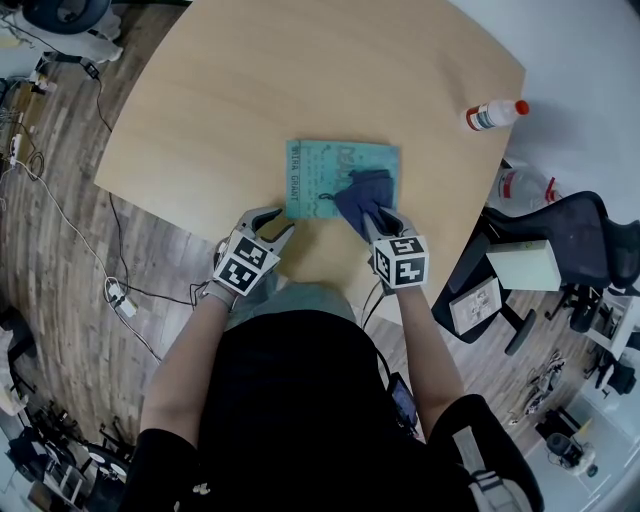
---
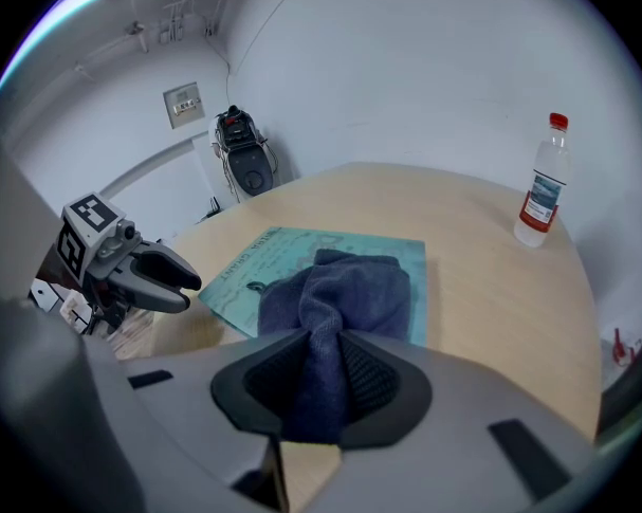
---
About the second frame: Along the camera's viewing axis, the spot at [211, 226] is 19 inches out.
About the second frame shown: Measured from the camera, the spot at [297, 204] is 18 inches away.
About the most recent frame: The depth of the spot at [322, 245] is 8 inches.
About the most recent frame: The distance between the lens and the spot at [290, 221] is 15 inches.
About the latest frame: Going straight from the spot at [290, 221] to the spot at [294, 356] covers 13 inches.
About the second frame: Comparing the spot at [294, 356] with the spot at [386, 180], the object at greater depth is the spot at [386, 180].
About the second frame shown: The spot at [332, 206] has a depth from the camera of 16 inches.
